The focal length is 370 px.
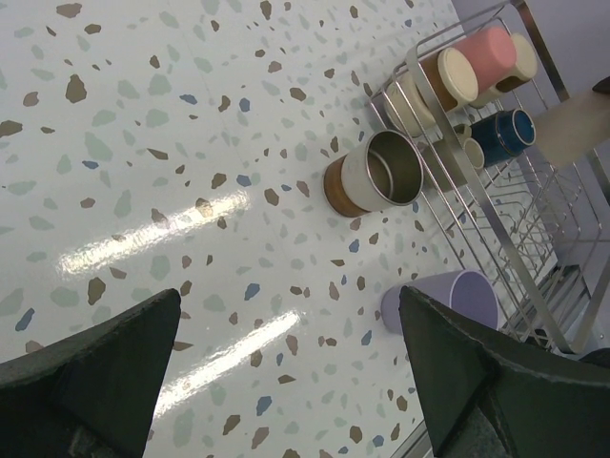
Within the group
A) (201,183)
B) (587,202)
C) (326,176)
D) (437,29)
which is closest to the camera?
(201,183)

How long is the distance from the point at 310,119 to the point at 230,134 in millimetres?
102

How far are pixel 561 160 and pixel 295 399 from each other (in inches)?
18.64

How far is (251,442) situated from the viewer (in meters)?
0.324

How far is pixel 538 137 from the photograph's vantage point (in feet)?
1.698

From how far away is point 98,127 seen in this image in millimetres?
303

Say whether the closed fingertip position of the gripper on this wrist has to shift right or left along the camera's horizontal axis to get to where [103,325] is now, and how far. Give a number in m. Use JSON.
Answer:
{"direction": "left", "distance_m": 0.050}

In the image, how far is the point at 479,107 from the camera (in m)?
0.565

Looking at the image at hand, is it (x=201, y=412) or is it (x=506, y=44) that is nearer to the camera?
(x=201, y=412)

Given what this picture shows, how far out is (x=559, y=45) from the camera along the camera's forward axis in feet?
1.955

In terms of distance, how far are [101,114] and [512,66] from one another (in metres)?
0.437

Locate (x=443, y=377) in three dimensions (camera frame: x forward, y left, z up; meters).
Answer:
(0.102, -0.037, -0.040)

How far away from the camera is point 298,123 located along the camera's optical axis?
0.413 m

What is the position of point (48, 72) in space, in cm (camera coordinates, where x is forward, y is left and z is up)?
(29.1, 20.8, 12.6)

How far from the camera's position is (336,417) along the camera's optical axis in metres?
0.373

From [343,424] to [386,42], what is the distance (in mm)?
490

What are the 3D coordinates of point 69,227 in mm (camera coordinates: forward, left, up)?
(280, 184, 3)

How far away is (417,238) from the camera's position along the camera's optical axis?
0.484m

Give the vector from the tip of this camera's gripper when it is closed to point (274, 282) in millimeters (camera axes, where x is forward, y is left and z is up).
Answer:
(215, 28, -25)

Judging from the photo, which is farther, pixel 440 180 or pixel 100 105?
pixel 440 180

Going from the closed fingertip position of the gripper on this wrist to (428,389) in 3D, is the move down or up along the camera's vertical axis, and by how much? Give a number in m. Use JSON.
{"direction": "down", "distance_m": 0.024}

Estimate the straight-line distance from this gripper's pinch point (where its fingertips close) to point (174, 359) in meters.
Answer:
0.203

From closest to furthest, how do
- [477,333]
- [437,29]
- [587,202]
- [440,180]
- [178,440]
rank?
[477,333]
[178,440]
[440,180]
[437,29]
[587,202]

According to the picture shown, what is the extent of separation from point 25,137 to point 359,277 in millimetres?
329

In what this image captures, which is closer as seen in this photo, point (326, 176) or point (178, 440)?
point (178, 440)

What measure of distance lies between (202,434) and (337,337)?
0.514 feet

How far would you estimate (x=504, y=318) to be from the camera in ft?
1.785
